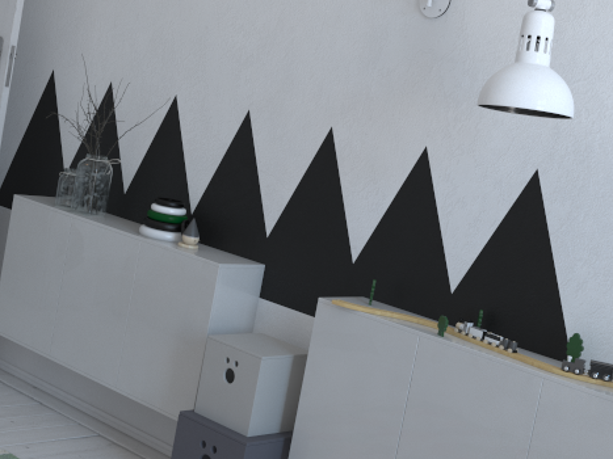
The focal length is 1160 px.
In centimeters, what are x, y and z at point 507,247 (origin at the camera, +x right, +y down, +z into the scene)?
(47, 4, 273)

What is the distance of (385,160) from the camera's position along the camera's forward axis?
2.97 m

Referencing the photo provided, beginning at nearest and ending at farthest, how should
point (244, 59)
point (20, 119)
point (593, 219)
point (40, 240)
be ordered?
point (593, 219), point (244, 59), point (40, 240), point (20, 119)

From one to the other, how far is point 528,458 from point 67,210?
173 centimetres

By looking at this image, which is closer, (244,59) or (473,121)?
(473,121)

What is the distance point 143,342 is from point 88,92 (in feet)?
3.01

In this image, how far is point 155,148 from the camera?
3.55m

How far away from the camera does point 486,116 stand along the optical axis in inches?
109

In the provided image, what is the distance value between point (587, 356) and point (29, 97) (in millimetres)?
2237

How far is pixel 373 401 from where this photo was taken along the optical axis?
275 centimetres

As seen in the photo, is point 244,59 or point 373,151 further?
point 244,59

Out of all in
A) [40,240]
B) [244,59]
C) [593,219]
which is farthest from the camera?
[40,240]

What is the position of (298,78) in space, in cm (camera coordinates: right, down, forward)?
(-2, -42, 318)

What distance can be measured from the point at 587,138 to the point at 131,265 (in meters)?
1.38

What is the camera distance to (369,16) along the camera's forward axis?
302 centimetres

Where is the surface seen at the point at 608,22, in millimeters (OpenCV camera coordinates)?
(669, -459, 2574)

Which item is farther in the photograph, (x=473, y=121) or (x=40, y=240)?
(x=40, y=240)

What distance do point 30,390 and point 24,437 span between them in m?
0.45

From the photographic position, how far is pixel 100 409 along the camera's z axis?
3.63m

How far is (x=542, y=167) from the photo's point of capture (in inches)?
105

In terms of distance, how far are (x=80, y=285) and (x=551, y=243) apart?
59.0 inches

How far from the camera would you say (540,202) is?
2.67 m

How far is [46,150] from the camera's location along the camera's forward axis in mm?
3917
